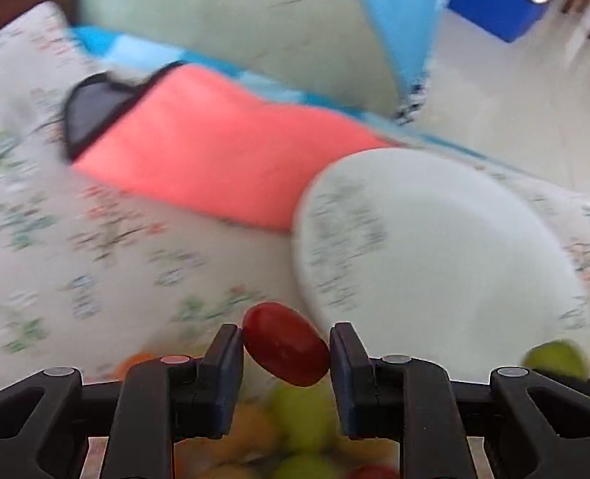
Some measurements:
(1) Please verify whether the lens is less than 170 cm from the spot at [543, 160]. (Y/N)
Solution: Y
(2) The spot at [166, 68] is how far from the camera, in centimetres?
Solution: 33.5 cm
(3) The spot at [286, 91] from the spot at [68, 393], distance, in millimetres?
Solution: 392 mm
